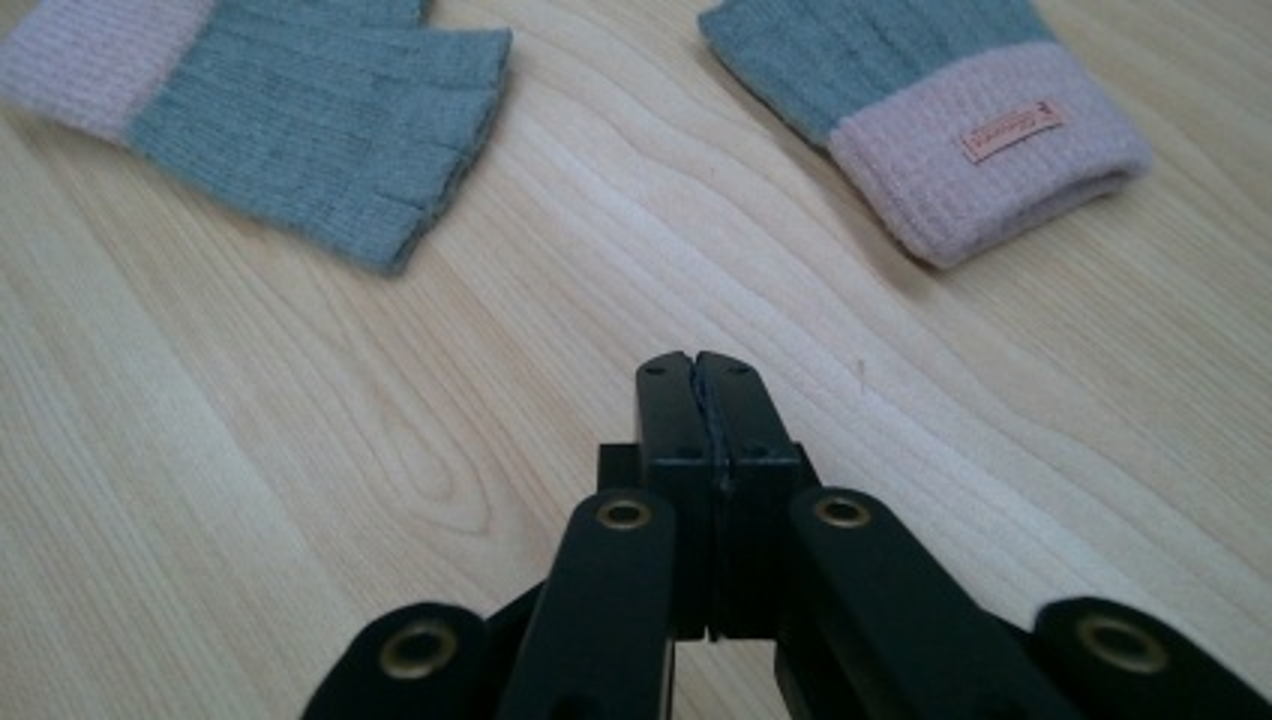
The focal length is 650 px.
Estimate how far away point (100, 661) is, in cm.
15.8
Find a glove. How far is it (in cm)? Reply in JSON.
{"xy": [964, 121], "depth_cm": 18.4}
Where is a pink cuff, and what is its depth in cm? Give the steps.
Pixel: (1000, 142)
Edges: (871, 202), (1102, 95)
Apparent span = √((1102 - 871)² + (202 - 95)²) = 255 px
Real span ≈ 7.5 cm
Distance = focal length × real span / apparent span = 650 × 7.5 / 255 = 19.1 cm
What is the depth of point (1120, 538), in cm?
16.3
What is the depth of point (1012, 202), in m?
0.17
